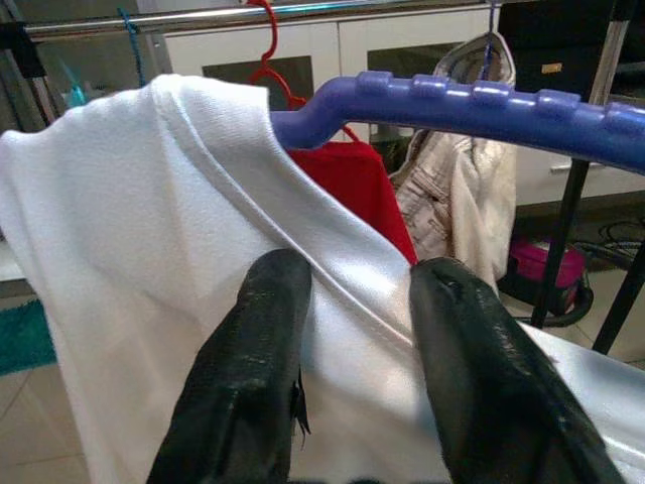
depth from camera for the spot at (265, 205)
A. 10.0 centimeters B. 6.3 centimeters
A
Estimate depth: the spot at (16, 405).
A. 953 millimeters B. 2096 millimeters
A
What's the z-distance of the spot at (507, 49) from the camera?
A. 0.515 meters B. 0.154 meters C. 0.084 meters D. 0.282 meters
A
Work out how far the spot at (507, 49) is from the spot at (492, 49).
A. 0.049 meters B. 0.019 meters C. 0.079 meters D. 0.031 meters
B
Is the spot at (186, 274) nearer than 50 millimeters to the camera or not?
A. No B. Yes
A
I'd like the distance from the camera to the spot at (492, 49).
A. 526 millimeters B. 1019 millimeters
A
